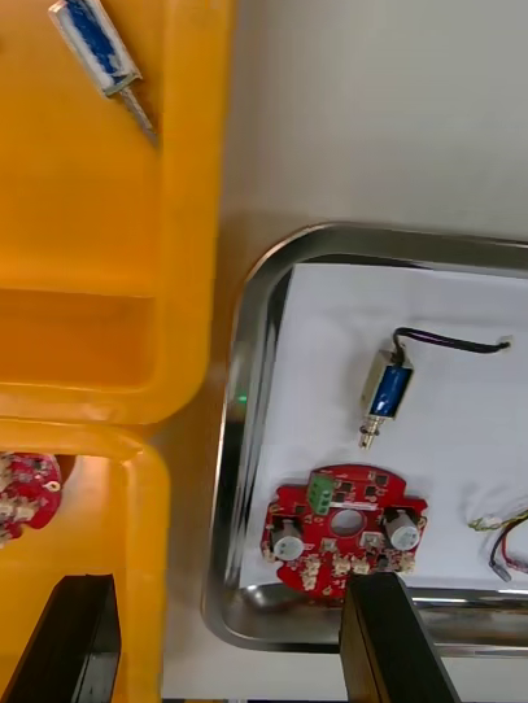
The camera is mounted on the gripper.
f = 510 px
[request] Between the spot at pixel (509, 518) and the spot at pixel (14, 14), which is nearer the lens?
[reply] The spot at pixel (14, 14)
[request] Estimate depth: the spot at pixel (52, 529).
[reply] ~28.0 cm
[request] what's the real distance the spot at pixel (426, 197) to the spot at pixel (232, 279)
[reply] ~8.7 cm
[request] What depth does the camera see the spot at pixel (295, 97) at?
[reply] ~19.1 cm
